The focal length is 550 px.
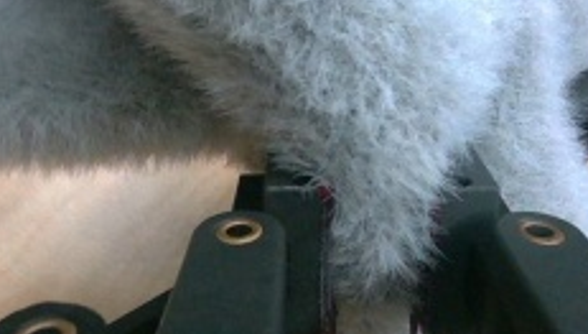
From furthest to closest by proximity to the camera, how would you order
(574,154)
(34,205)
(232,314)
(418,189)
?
(34,205) > (574,154) > (418,189) > (232,314)

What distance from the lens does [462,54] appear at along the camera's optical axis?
0.266ft

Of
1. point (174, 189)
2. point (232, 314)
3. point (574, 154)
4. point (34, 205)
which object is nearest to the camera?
point (232, 314)

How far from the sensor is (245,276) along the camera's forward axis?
6.5 centimetres

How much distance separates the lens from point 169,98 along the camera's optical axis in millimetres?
91

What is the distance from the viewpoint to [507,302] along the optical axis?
6.7cm

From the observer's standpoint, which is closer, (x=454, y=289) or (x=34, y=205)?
(x=454, y=289)

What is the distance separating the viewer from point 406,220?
0.269ft

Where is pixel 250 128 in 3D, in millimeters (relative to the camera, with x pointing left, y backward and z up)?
(7, -85, 6)

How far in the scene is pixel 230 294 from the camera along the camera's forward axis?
2.45 inches

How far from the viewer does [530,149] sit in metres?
0.094

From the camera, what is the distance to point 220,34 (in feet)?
0.252

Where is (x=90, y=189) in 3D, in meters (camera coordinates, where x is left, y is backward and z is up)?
(0.080, -0.220, -0.009)

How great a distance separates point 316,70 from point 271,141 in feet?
0.045

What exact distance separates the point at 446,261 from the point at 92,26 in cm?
6.6

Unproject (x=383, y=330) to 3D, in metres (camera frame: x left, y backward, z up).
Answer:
(-0.014, -0.088, -0.025)

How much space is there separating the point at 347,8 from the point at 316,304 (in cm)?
4.3

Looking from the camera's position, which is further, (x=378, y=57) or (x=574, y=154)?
(x=574, y=154)

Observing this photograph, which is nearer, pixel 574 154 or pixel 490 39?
pixel 490 39

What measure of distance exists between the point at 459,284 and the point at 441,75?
0.031m

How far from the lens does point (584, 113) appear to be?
12.1 cm

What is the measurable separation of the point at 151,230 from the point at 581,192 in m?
0.162

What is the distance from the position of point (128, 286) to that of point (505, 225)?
0.162 metres
